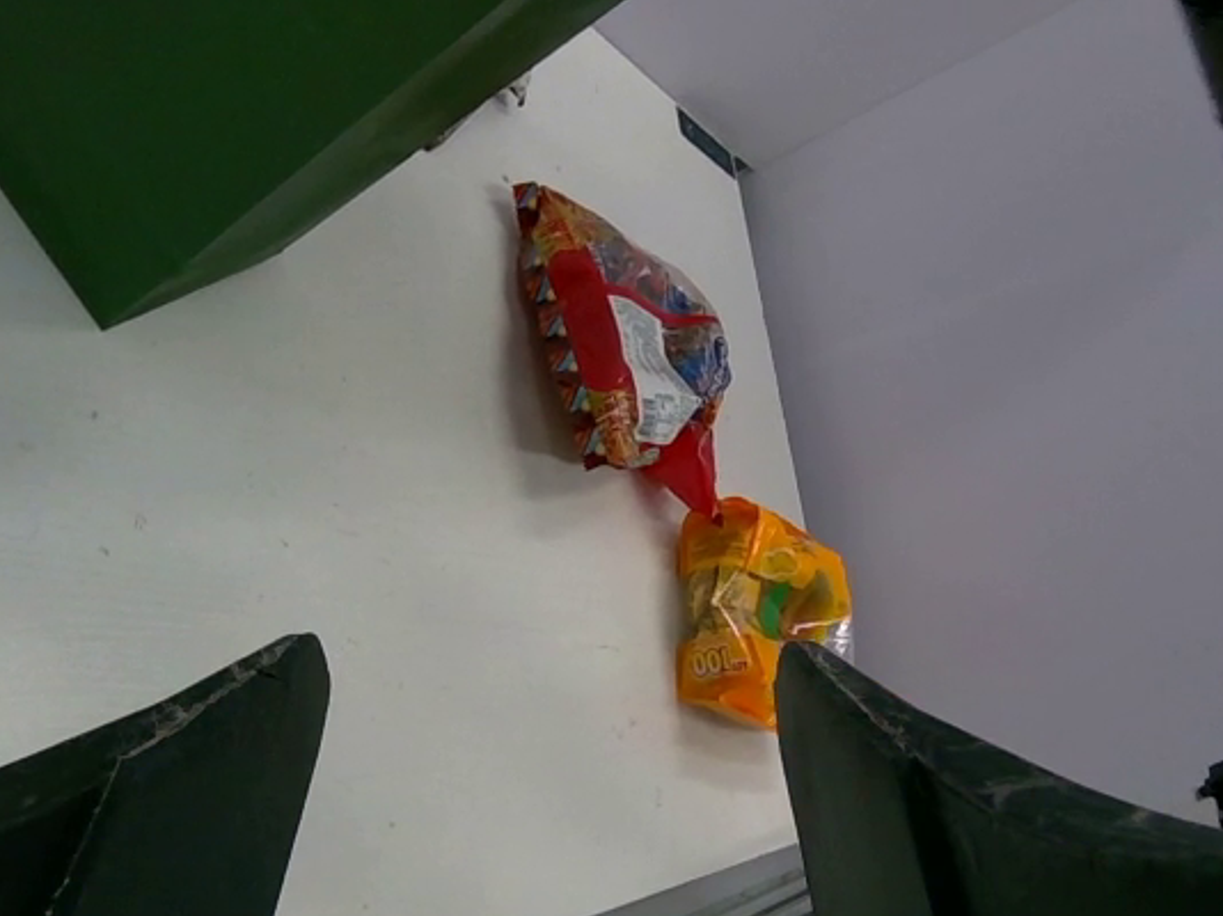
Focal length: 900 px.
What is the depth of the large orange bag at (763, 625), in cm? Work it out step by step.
Actual size ~ 15.6 cm
Edges: (763, 507), (763, 727)
Apparent size = 727 - 507 = 220 px
Distance from the camera = focal length * actual size / apparent size = 900 * 15.6 / 220 = 63.8 cm
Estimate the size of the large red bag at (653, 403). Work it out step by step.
Actual size ~ 22.1 cm
Edges: (581, 205), (693, 510)
Apparent size = sqrt((693 - 581)**2 + (510 - 205)**2) = 325 px
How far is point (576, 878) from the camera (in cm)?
51.2
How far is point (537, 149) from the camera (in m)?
0.656
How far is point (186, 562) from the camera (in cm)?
37.3
